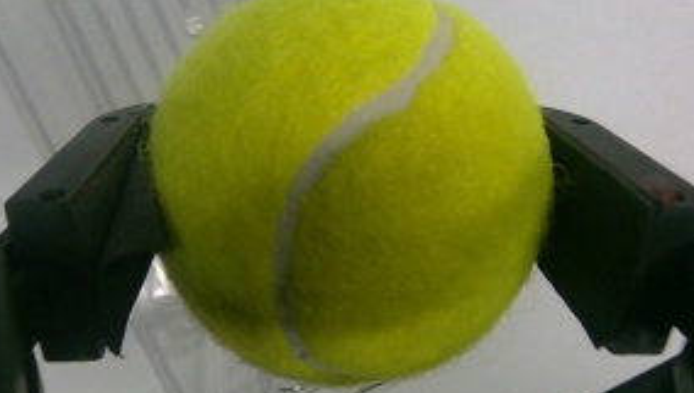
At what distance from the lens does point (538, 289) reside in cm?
27.4

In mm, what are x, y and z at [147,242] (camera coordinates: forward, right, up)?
(73, -28, -6)

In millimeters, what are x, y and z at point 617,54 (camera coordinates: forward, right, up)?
(252, 126, 66)

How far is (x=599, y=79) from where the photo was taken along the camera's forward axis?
253 mm

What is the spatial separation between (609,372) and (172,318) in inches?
9.24

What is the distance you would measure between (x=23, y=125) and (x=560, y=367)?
0.280m

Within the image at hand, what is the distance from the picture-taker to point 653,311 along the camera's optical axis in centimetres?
7.0

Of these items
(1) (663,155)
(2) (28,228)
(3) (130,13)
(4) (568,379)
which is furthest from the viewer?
(4) (568,379)

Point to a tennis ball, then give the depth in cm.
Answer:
(350, 179), 6.0 cm

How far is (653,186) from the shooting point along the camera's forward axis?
67mm

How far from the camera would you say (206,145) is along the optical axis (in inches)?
2.55

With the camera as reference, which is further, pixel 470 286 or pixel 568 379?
pixel 568 379

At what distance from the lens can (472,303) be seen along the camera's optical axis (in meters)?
0.069

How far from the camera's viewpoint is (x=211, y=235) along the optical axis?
66 millimetres

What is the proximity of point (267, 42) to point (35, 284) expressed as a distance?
4.3 cm

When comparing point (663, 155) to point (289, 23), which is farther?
point (663, 155)

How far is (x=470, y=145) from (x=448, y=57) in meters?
0.011

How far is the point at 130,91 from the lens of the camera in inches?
7.77
